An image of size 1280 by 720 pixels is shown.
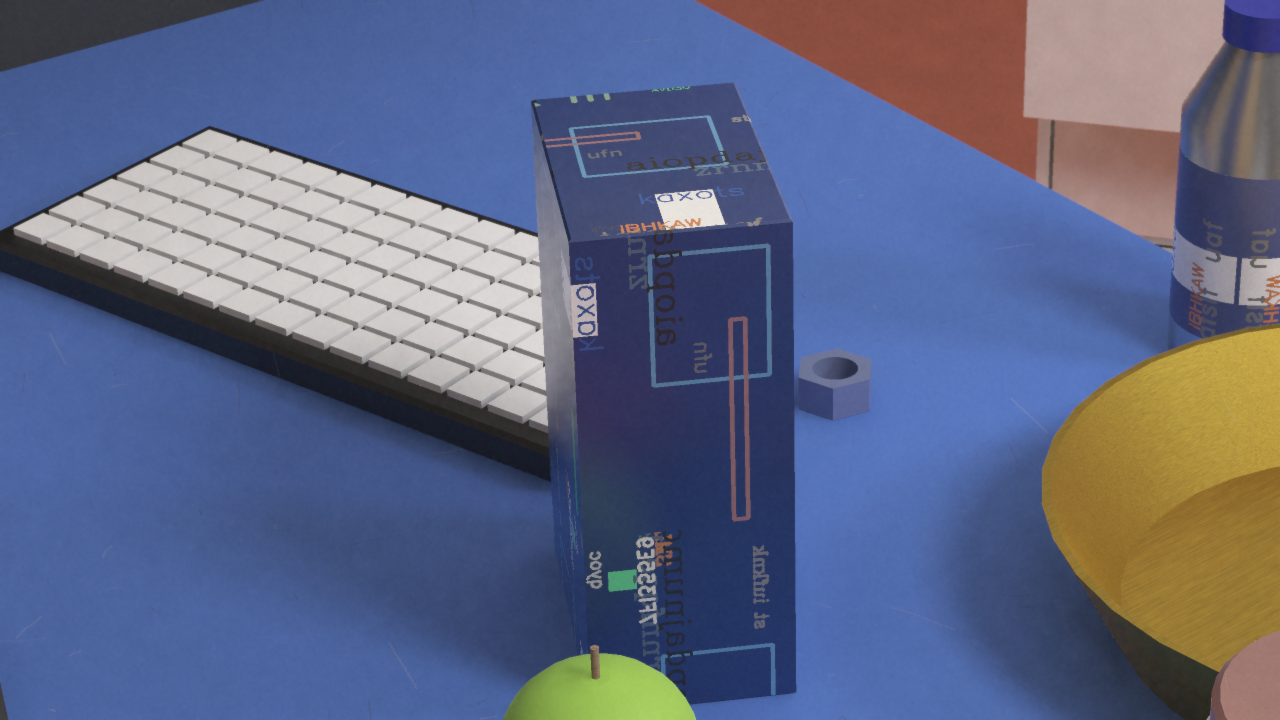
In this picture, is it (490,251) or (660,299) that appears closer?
(660,299)

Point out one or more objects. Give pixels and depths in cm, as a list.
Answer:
- keyboard [313,284]: 116.7 cm

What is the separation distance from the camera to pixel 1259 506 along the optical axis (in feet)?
3.387

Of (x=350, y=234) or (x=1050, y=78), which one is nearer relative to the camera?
(x=350, y=234)

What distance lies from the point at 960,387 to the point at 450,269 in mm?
205

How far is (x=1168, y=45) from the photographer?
2341 millimetres

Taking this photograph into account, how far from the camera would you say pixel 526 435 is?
1069mm

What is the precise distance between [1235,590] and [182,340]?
0.416 metres

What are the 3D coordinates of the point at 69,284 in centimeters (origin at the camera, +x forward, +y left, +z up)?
(119.3, 22.3, 3.0)

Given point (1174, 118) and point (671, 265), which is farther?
point (1174, 118)

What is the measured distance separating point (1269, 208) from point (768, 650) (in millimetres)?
269

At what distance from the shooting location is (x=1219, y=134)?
1.072m

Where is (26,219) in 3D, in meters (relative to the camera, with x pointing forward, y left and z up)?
(1.230, 0.248, 0.057)

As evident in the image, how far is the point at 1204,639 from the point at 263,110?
21.80 inches

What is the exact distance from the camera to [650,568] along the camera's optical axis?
92.2cm

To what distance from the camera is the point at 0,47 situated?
1.390 m

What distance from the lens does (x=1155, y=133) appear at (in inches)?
100.00

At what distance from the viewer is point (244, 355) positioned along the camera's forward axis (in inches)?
45.00
